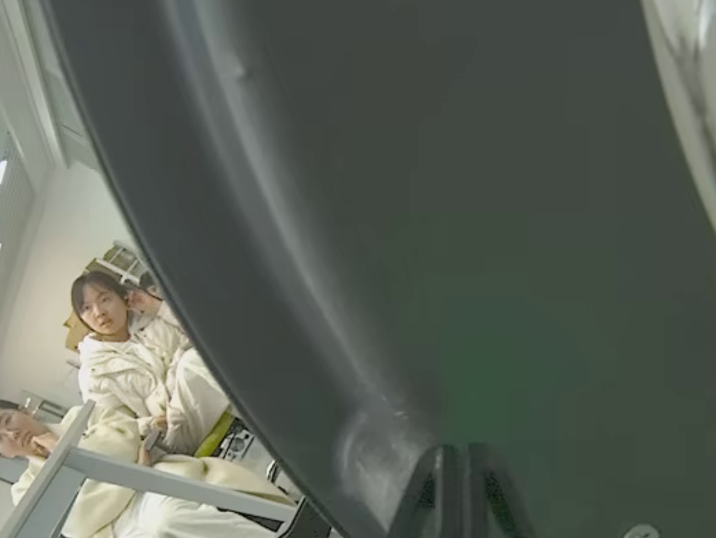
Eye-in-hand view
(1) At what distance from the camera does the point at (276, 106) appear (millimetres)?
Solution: Close to 108 millimetres.
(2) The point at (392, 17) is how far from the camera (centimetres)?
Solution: I'd estimate 10.7 centimetres.
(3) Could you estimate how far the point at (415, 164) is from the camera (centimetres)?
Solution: About 10.9 centimetres.
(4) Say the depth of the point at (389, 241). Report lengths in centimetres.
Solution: Looks like 11.0 centimetres.
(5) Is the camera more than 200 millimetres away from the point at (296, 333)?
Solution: Nope
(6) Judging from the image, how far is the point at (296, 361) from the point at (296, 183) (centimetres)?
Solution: That's roughly 2.9 centimetres.
